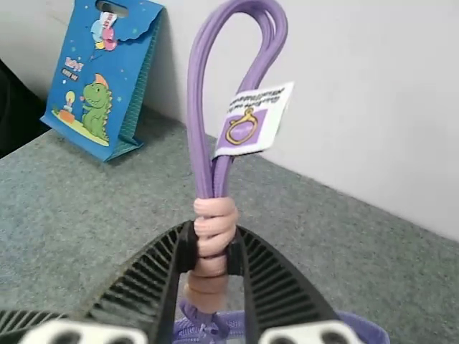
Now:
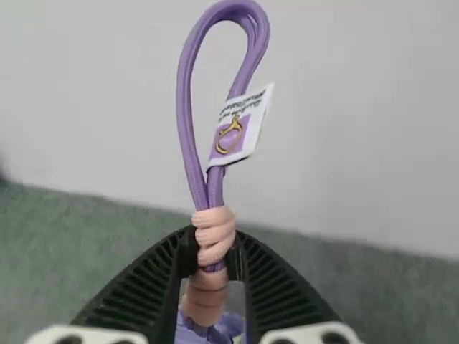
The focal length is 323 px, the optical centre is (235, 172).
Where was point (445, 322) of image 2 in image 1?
out of view
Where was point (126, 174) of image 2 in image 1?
[291, 139]
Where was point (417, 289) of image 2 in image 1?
out of view
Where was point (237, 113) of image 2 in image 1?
moved
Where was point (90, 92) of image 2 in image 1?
[286, 56]
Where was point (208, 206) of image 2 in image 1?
moved
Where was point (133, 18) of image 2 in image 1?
out of view
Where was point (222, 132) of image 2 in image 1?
moved
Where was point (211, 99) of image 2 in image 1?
[414, 80]
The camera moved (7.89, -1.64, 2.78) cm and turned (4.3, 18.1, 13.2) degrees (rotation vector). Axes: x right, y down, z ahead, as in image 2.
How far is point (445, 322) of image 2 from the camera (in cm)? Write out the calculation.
Same point in image 1: out of view, so can't triangulate
Depth by eye ≈ 38.6 cm
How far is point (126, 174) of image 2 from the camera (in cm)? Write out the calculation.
Same point in image 1: (291, 139)
Lens distortion: small
With the camera's turn undone = (291, 139) rotated by (-4.3, -18.1, -13.2) degrees = (183, 163)
Shift in x = 183 − 126 = 57 px
Pixels from centre = 183 − 235 = -52 px
Depth = (focal length × move right − pixels from centre × move ahead) / shift = (323 × 7.89 − (-52) × 2.78) / 57 = (2548.47 − (-144.56)) / 57 = 2693.03 / 57 = 47.2 cm
